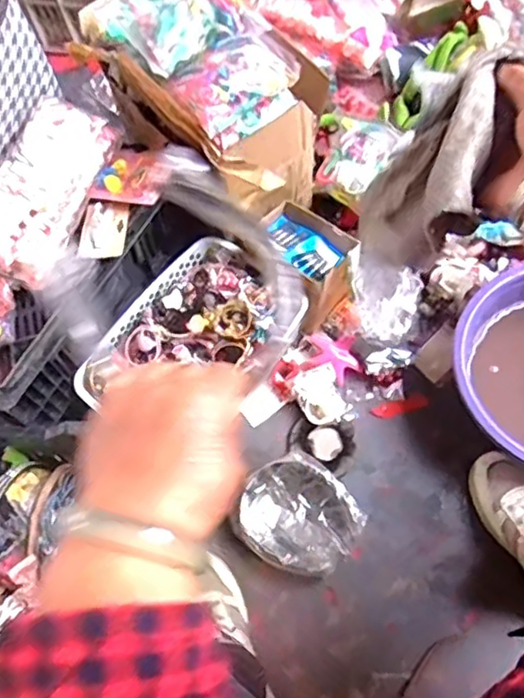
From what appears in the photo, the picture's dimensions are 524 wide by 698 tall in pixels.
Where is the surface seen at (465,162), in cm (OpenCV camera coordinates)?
(12.5, -11.4, 39.1)

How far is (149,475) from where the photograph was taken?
0.268 metres

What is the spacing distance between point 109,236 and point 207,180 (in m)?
0.428

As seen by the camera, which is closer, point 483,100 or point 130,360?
point 483,100

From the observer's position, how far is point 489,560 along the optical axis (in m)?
0.752

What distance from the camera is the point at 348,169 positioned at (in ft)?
3.028

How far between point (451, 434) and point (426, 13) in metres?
0.704

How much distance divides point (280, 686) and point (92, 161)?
0.675 meters

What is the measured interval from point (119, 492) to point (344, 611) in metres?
0.575

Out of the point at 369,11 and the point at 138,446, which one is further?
the point at 369,11

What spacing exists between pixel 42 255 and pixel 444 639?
66.0 cm

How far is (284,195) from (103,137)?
25.0cm

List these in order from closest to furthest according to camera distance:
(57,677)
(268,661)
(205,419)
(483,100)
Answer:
(57,677) → (205,419) → (483,100) → (268,661)

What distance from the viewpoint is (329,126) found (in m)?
1.054

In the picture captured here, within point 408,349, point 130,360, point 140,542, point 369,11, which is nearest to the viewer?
point 140,542

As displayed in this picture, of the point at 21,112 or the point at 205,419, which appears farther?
the point at 21,112

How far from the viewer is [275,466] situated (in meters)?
0.806

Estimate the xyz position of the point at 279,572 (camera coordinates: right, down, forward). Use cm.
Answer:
(2.2, 28.5, 76.5)

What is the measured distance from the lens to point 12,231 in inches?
27.83

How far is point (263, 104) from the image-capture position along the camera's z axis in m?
0.771

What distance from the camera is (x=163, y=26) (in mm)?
739

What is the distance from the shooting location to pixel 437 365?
2.898ft

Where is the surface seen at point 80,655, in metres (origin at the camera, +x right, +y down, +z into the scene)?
(-0.070, 0.118, 0.228)
